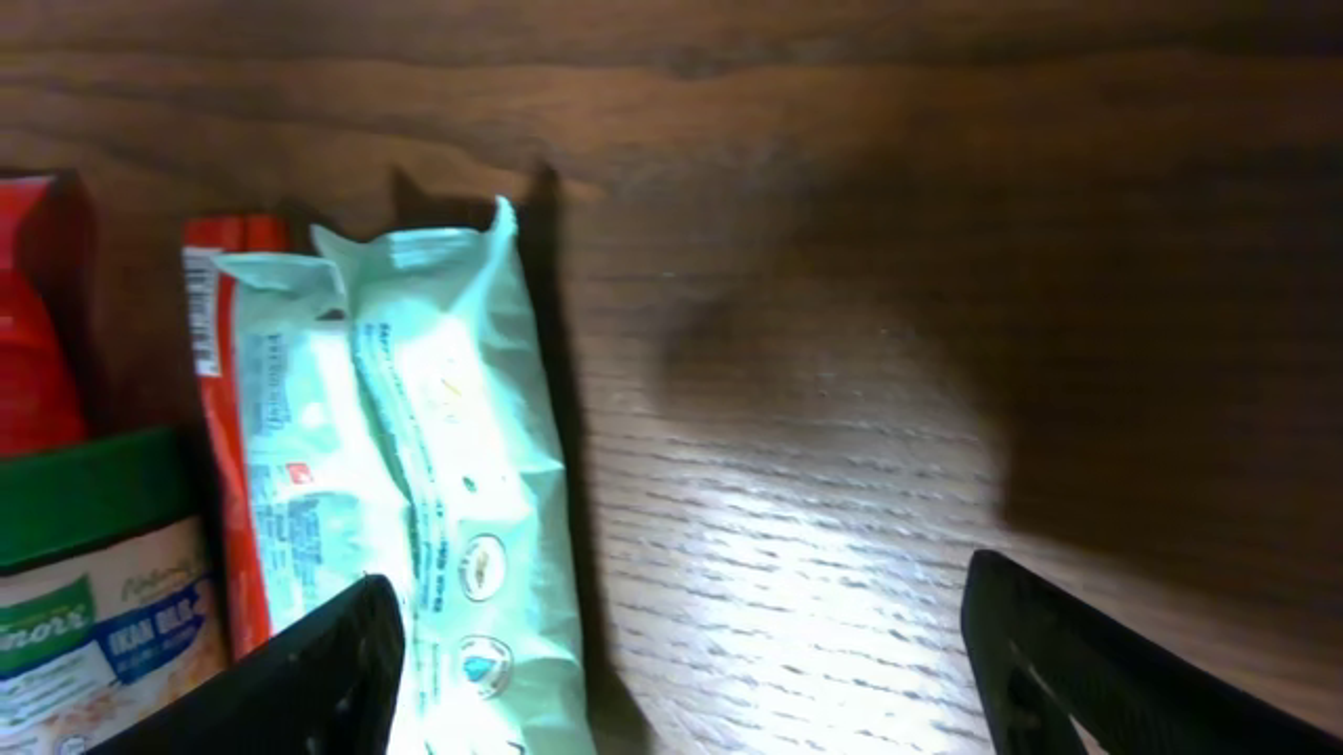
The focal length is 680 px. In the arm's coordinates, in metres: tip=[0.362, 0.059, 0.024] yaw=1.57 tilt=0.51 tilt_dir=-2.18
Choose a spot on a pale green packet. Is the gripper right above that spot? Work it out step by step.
Pale green packet: at (445, 326)
Going straight down, the gripper lands at: (745, 537)
Gap right in the image ≈ -0.050 m
Gap up in the image ≈ 0.039 m
Image right, in the arm's axes = (cos(yaw), sin(yaw)) = (cos(1.57), sin(1.57)) = (0.001, 1.000)
Image up, in the arm's axes = (-sin(yaw), cos(yaw)) = (-1.000, 0.001)
Move = gap right × image right + gap up × image up = -0.050 × (0.001, 1.000) + 0.039 × (-1.000, 0.001) = (-0.039, -0.050) m
New position = tip + move = (0.362, 0.059) + (-0.039, -0.050) = (0.323, 0.009) m
Length of the move = √((-0.039)² + (-0.050)²) = 0.063 m
Lined up (within 0.02 m)? 0.063 ≥ 0.02, so no
